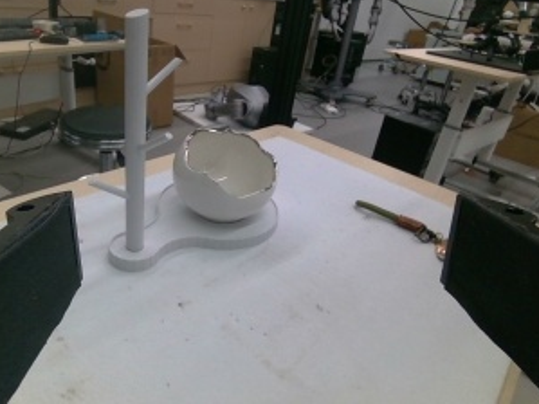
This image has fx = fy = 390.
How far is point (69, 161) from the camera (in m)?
2.08
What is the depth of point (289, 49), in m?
1.72
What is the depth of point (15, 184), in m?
1.81
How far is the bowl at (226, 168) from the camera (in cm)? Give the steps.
Actual size: about 13.2 cm
Edge pixels: (173, 174), (276, 174)
Size in pixels = 276 - 173 = 103 px
Depth = focal length * actual size / size in pixels = 390 * 13.2 / 103 = 50.0 cm
